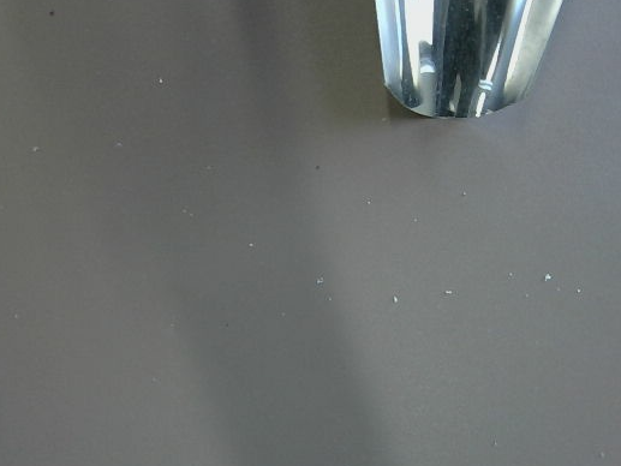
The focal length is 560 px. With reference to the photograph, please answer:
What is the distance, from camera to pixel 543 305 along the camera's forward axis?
11.72 inches

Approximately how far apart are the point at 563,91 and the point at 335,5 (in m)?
0.12

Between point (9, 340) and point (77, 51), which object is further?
point (9, 340)

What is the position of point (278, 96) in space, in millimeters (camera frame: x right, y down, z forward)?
(-17, -73, 294)

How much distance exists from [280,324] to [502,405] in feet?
0.43

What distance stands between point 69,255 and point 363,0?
8.51 inches

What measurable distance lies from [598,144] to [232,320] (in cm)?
21.7

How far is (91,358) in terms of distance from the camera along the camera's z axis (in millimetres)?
332

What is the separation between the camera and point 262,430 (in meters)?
0.33

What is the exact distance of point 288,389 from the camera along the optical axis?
32.2 cm

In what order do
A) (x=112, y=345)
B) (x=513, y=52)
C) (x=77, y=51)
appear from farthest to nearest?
(x=112, y=345)
(x=77, y=51)
(x=513, y=52)

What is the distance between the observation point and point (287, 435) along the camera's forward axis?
327 mm

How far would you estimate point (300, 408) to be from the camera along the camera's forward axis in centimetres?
32.3

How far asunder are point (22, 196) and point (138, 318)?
97 millimetres

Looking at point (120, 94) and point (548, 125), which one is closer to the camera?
point (548, 125)

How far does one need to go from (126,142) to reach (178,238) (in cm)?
6.0

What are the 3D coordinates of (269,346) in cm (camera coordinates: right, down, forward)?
(-2.3, 6.5, 31.9)

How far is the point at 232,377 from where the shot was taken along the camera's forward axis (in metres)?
0.33

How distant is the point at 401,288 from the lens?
0.30 meters

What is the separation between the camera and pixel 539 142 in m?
0.28

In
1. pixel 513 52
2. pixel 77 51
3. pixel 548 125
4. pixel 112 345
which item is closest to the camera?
pixel 513 52

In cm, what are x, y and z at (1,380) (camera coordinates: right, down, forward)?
(-18.8, 9.0, 34.2)

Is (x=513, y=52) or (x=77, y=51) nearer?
(x=513, y=52)
